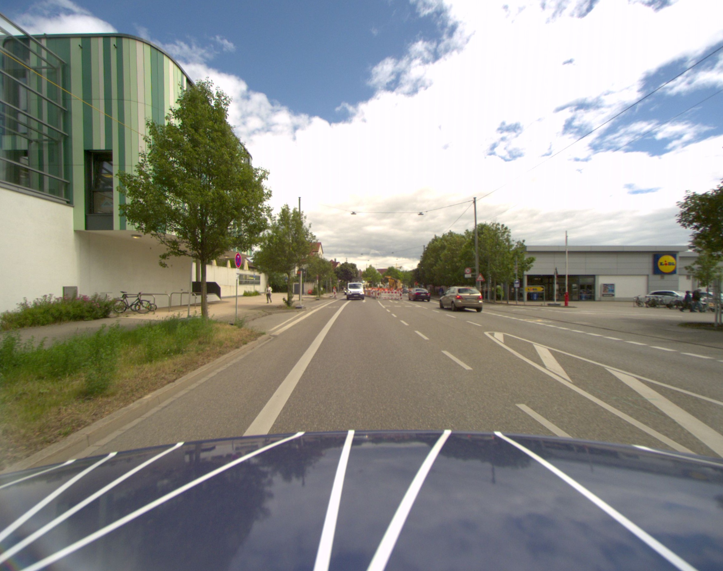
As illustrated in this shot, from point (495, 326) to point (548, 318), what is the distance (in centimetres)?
533

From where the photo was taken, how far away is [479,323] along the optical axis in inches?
495

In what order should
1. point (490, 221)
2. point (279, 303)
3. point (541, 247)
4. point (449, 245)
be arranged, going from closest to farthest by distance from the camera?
point (279, 303)
point (490, 221)
point (541, 247)
point (449, 245)

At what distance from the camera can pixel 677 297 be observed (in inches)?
1048

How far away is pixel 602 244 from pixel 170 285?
45.1 metres

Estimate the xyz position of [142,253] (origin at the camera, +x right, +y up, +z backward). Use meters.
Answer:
(-11.72, 1.68, -14.81)

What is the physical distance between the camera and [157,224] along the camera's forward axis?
695 centimetres

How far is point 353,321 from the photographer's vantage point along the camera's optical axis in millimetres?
13477

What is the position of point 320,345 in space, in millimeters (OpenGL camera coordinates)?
(-1207, -1733, -8193)

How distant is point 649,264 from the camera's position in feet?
120

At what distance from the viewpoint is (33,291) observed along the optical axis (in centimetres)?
969

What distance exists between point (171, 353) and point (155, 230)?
12.7 ft

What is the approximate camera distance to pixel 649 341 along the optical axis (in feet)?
30.1

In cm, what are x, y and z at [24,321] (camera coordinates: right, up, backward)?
(-1017, -108, -824)

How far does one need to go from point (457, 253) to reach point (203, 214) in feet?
121

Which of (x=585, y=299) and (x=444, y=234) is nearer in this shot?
(x=585, y=299)

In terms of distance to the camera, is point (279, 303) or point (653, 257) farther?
point (653, 257)

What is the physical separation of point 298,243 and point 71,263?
421 inches

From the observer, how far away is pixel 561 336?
31.8 feet

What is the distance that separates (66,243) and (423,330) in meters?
14.2

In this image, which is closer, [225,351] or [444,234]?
[225,351]

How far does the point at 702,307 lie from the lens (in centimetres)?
2160

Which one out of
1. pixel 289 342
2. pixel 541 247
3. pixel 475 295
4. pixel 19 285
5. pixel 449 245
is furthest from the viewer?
pixel 449 245
